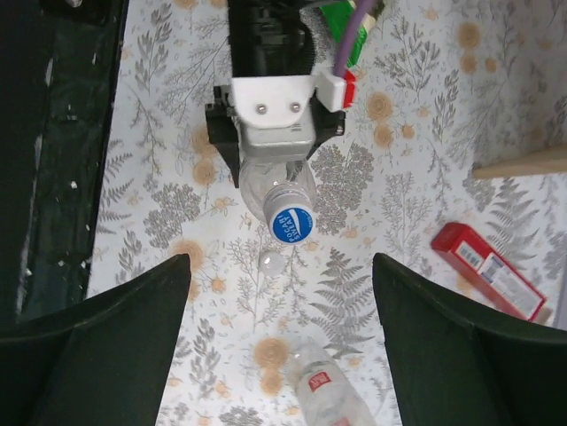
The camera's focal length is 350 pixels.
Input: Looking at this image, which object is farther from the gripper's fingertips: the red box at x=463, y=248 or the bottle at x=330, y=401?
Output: the red box
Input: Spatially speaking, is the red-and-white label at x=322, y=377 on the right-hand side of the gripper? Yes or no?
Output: yes
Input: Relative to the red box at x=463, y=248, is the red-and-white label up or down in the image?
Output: down
